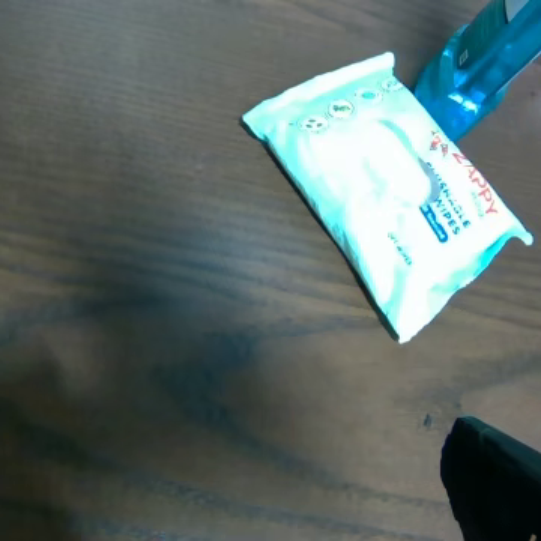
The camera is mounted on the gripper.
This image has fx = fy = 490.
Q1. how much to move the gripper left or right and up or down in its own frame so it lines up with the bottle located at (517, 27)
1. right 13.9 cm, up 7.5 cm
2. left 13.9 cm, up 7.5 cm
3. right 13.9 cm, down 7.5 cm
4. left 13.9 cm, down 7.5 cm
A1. 1. right 13.9 cm, up 7.5 cm

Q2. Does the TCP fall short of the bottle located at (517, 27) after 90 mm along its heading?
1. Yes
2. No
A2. 1. Yes

